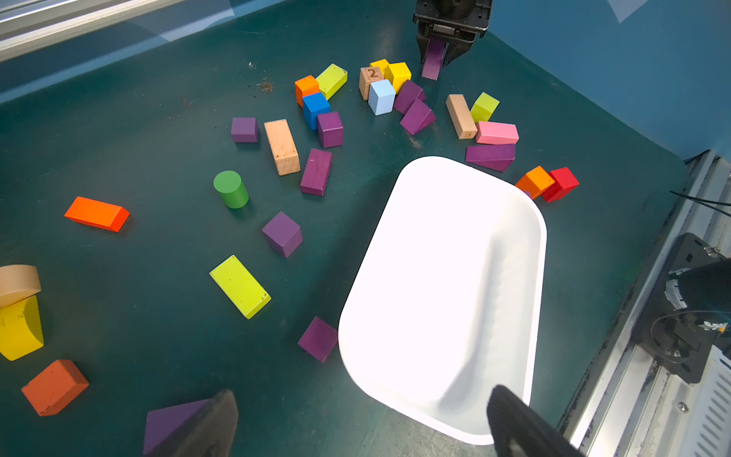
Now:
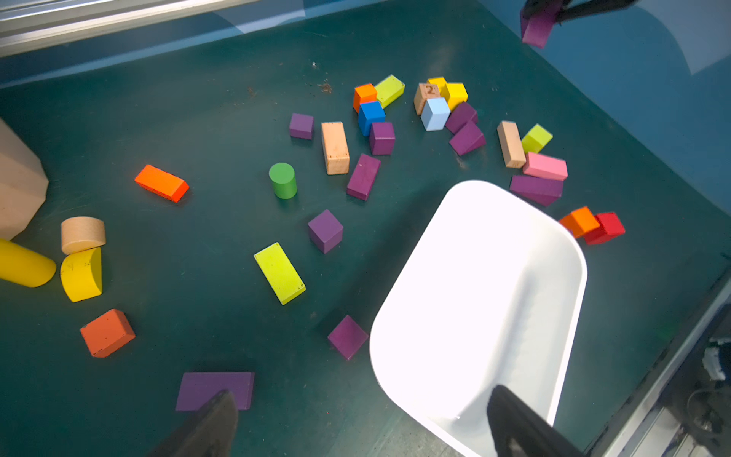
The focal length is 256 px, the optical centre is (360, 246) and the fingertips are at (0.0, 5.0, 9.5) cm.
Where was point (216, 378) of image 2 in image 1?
[184, 410]
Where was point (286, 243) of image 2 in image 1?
[244, 254]
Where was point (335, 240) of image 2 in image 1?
[295, 242]
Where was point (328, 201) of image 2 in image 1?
[283, 202]
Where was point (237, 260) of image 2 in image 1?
[192, 281]
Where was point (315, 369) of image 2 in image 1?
[291, 378]
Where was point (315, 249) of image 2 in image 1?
[276, 254]
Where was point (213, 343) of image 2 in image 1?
[177, 374]
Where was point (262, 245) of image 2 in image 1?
[217, 260]
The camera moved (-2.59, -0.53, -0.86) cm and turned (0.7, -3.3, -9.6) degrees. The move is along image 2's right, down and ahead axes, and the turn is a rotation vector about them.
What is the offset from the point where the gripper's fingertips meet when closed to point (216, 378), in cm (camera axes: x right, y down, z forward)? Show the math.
Same point in image 1: (184, 410)
Lens distortion: small
With the camera's turn undone = (184, 410) rotated by (-0.7, 3.3, 9.6) degrees = (180, 378)
Shift in x = 180 − 216 = -36 px
Pixels from centre = 180 − 360 = -180 px
Depth = (focal length × move right − pixels from centre × move ahead) / shift = (256 × (-2.59) − (-180) × (-0.86)) / (-36) = (-663.04 − 154.8) / (-36) = -817.84 / (-36) = 22.7 cm
Right of the camera ≈ -12.8 cm
Down from the camera ≈ 10.9 cm
Offset = (right, down, depth) − fingertips = (-12.8, 10.9, 22.7) − (0.0, 5.0, 9.5) = (-12.8, 5.9, 13.2) cm
Would the fingertips close on that exact spot? no
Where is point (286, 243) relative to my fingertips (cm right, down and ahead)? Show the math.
Same point in image 1: (244, 254)
Lens distortion: small
With the camera's turn undone = (244, 254) rotated by (-0.7, 3.3, 9.6) degrees = (261, 239)
Shift in x = 261 − 286 = -25 px
Pixels from centre = 261 − 360 = -99 px
Depth = (focal length × move right − pixels from centre × move ahead) / shift = (256 × (-2.59) − (-99) × (-0.86)) / (-25) = (-663.04 − 85.14) / (-25) = -748.18 / (-25) = 29.9 cm
Right of the camera = (x − centre x) × depth / focal length = (286 − 360) × 29.9 / 256 = -8.6 cm
Down from the camera = (y − centre y) × depth / focal length = (243 − 246) × 29.9 / 256 = -0.4 cm
Offset = (right, down, depth) − fingertips = (-8.6, -0.4, 29.9) − (0.0, 5.0, 9.5) = (-8.6, -5.4, 20.4) cm
Would the fingertips close on that exact spot? no
